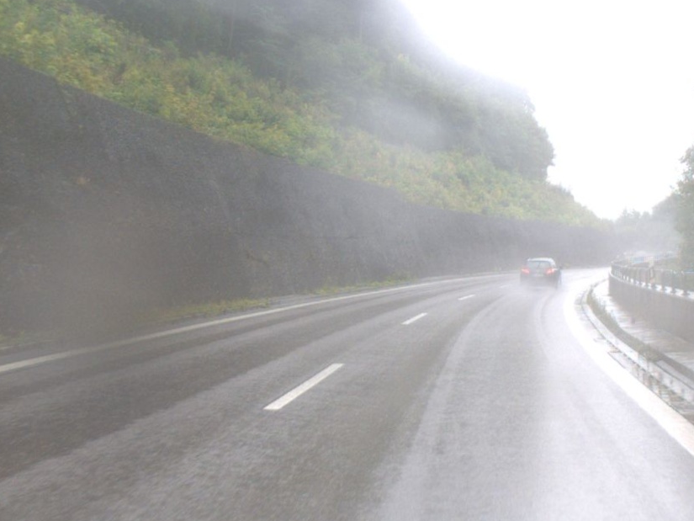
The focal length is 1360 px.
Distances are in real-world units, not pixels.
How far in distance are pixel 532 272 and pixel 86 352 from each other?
4253 cm

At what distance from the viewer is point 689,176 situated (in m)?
49.0

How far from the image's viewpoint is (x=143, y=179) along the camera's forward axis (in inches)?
1334

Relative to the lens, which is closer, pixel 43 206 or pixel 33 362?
pixel 33 362

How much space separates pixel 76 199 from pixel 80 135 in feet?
8.20

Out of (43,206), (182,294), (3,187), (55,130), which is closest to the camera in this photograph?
(3,187)

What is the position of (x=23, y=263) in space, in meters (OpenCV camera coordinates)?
(-5.54, 0.04, 24.25)

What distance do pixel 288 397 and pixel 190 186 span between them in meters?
23.6

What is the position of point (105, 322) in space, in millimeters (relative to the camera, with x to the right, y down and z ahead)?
(-4619, 1139, 26860)

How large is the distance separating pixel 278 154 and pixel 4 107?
3036 centimetres

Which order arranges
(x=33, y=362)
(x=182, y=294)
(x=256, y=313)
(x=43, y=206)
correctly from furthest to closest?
(x=256, y=313), (x=182, y=294), (x=43, y=206), (x=33, y=362)

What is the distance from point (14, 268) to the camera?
23662 mm

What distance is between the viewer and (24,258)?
24.3 m

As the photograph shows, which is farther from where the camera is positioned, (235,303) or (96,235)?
(235,303)

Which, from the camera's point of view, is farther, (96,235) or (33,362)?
(96,235)

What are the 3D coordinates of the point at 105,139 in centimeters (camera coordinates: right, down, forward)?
(-549, -265, 3188)

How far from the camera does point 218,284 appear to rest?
37.7 meters

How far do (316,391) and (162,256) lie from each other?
57.7 ft

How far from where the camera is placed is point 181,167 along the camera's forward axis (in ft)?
125

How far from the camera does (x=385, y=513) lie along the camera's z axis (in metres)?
8.17

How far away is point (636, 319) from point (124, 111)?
13.5m

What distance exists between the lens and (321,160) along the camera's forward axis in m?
66.6

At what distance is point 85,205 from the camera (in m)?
28.5
